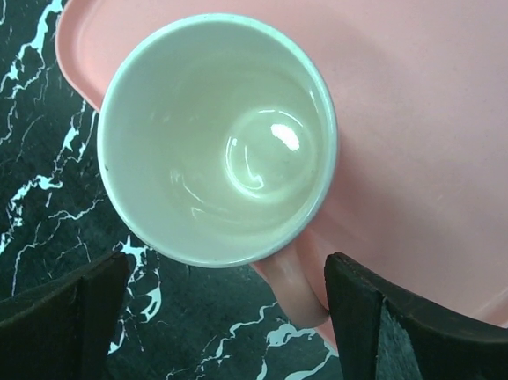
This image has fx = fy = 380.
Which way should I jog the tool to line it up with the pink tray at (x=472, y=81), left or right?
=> right
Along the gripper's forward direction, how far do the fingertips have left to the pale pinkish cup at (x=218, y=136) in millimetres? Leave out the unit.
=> 56
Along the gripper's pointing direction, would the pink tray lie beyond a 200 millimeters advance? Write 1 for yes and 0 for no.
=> 0
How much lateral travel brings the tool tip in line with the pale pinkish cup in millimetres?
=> left 3
